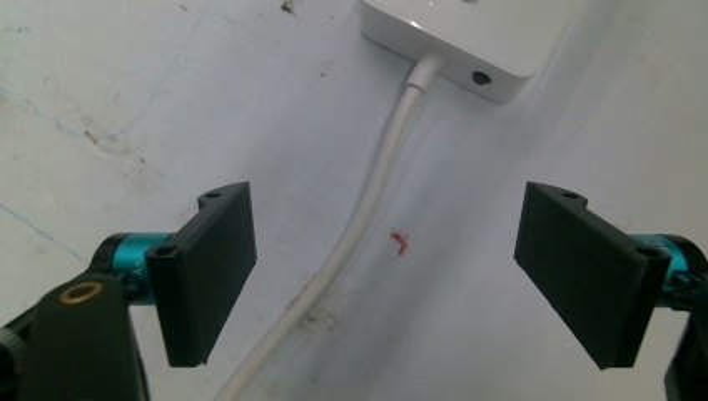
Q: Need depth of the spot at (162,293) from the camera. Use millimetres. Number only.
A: 71
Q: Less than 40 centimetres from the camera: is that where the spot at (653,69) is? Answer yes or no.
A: Yes
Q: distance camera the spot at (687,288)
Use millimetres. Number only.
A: 71
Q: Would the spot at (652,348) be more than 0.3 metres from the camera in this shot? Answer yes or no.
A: No
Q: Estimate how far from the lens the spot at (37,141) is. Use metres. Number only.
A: 0.196
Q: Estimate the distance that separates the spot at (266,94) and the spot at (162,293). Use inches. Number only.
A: 5.4
